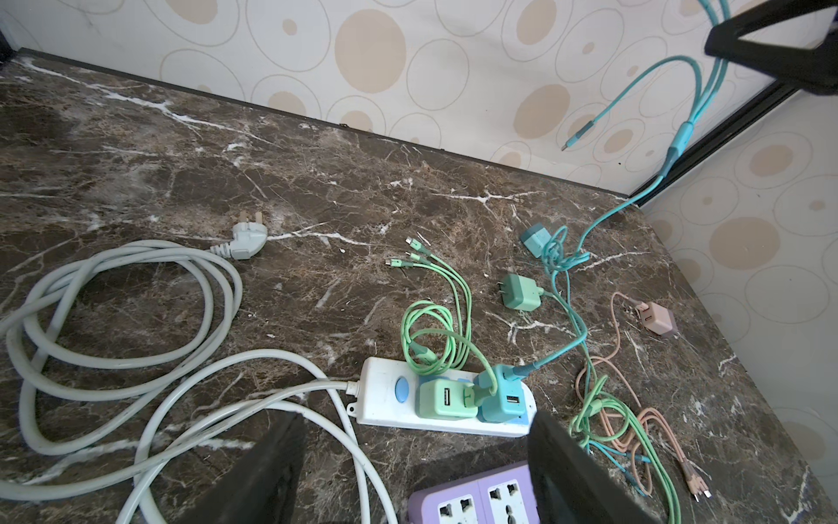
1. Given the location of the teal plug seen at (522, 293), what camera-frame translation (left/right, up/down, forward/back) would bring the white power strip seen at (376, 410) to it?
178 millimeters right, 81 millimeters up, 141 millimeters forward.
2. Is the teal plug slimmer than 40 millimeters? Yes or no?
No.
